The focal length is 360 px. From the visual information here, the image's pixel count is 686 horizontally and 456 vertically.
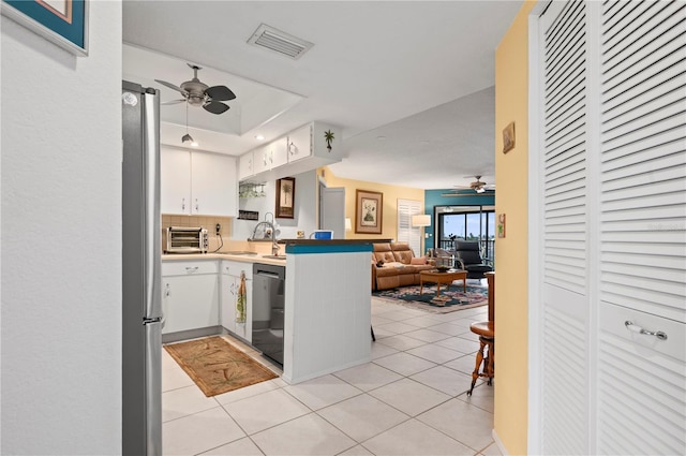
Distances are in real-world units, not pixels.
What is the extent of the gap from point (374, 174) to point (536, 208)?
6.90m

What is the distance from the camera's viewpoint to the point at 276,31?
2.15 m

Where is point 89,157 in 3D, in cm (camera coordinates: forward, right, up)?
(81, -57, 16)

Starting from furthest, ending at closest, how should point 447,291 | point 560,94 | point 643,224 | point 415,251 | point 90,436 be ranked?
point 415,251, point 447,291, point 560,94, point 643,224, point 90,436

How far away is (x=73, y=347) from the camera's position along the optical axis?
769 mm

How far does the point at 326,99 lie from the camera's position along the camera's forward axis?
3.19 metres

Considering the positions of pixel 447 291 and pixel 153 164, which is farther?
pixel 447 291

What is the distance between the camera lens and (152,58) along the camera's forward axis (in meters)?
3.00

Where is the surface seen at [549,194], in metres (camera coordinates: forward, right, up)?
(1.58, 0.91, 0.15)

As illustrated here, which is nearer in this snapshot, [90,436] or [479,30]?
[90,436]

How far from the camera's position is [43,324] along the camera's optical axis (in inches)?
28.0

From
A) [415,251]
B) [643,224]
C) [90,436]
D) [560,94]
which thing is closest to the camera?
[90,436]

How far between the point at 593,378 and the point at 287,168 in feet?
12.2

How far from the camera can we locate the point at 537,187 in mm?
1665

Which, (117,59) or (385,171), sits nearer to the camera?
(117,59)

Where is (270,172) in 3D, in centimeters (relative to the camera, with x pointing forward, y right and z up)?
(454, -91, 70)

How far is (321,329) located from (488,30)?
2428 mm

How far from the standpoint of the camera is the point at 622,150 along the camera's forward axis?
106 cm

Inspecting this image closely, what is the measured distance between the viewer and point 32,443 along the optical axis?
27.0 inches

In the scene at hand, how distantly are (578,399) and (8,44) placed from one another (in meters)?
1.85

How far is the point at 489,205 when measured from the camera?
10.3 m

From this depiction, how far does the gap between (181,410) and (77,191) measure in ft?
7.05

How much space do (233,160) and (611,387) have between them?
15.6 ft
